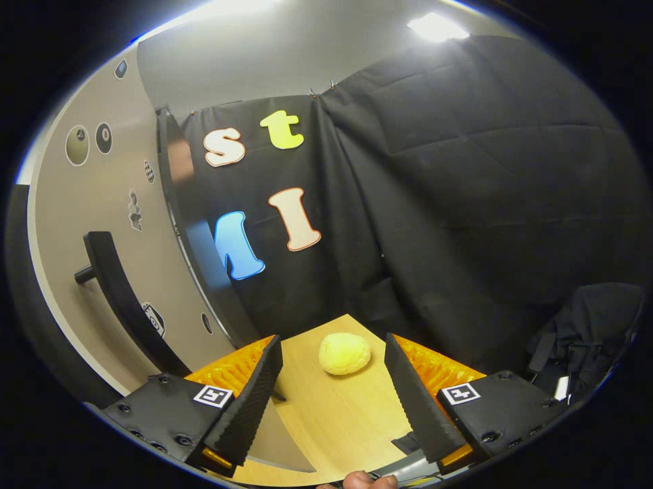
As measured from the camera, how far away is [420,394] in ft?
0.226

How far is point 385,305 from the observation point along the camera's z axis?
98.8 cm

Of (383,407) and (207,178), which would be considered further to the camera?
(207,178)

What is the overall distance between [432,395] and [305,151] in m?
1.101

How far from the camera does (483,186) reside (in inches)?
22.76

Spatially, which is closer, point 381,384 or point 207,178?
point 381,384

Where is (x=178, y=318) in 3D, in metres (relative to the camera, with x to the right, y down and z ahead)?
(-0.210, 0.116, 0.239)

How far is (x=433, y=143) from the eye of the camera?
2.184ft

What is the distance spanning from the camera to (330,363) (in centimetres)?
57.2

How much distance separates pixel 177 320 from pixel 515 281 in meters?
0.939

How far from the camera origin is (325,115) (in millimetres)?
993

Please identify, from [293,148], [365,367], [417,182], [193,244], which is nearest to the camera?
[193,244]

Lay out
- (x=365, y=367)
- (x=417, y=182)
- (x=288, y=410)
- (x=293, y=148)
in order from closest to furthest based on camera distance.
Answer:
(x=288, y=410)
(x=365, y=367)
(x=417, y=182)
(x=293, y=148)

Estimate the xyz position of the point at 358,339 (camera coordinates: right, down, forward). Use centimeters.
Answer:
(10.2, 34.2, 62.8)

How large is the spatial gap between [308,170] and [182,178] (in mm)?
663

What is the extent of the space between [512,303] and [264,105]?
154.1 cm

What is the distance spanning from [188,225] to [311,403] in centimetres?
63.1

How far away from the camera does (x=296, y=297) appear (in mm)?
925

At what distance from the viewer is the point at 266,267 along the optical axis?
0.876 metres

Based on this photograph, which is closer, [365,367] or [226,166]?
[365,367]

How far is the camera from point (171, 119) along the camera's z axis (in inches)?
12.72

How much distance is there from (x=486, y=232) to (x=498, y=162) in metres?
0.286

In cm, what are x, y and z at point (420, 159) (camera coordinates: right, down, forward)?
(35.8, -37.6, 72.6)
